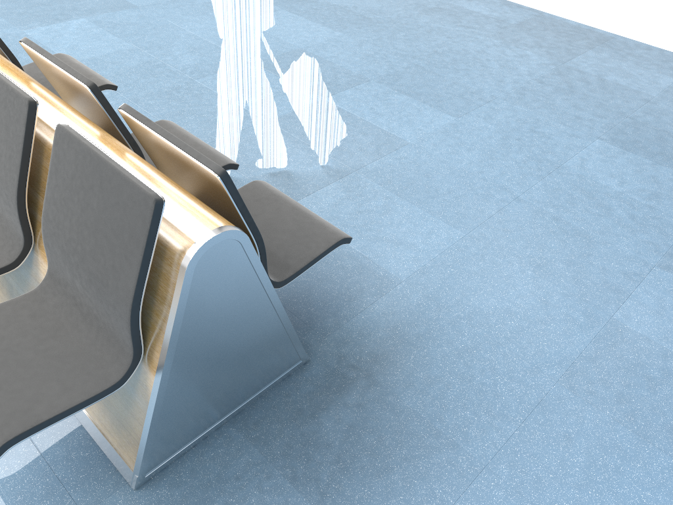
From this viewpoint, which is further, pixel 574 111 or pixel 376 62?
pixel 376 62

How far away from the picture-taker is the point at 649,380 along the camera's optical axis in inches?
87.1

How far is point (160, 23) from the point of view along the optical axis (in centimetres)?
469

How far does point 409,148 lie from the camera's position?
3.43 meters

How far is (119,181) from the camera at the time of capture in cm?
145

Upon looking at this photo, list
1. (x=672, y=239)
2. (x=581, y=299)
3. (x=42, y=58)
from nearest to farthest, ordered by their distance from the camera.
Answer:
(x=42, y=58) → (x=581, y=299) → (x=672, y=239)

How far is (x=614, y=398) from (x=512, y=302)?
1.79ft

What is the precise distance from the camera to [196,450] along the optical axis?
1.86 metres

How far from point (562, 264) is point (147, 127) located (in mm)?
1950

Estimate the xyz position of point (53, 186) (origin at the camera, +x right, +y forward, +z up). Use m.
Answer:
(-0.80, 1.66, 0.19)

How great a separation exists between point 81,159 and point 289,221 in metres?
0.79

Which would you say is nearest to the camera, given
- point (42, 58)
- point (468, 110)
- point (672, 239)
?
point (42, 58)

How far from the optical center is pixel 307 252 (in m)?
2.03

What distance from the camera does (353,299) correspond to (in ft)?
7.99

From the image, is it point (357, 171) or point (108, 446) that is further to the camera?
point (357, 171)

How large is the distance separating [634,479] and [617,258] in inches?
46.8

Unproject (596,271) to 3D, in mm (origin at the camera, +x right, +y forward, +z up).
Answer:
(1198, 2687, -86)

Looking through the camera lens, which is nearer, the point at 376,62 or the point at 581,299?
the point at 581,299

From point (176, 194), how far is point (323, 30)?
3.67 meters

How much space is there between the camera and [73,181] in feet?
5.21

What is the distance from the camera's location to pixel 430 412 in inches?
80.1

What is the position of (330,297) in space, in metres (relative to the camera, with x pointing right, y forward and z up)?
(-0.03, 2.43, -0.19)

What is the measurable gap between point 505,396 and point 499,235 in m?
0.97
